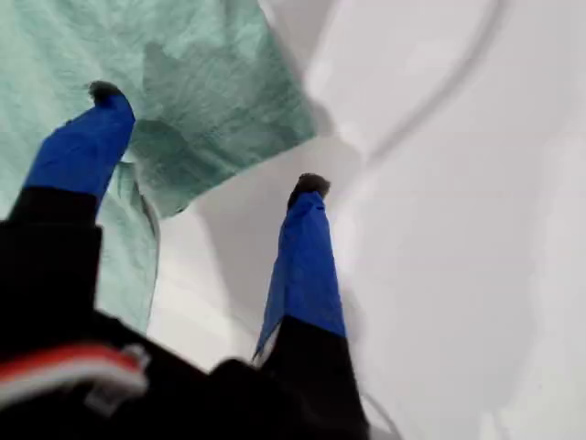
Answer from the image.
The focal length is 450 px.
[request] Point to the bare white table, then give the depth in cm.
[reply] (439, 229), 19.3 cm
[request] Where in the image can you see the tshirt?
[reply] (183, 82)
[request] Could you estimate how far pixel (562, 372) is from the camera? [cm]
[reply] 21.6
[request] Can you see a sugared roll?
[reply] no
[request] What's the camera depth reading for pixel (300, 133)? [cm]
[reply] 18.5
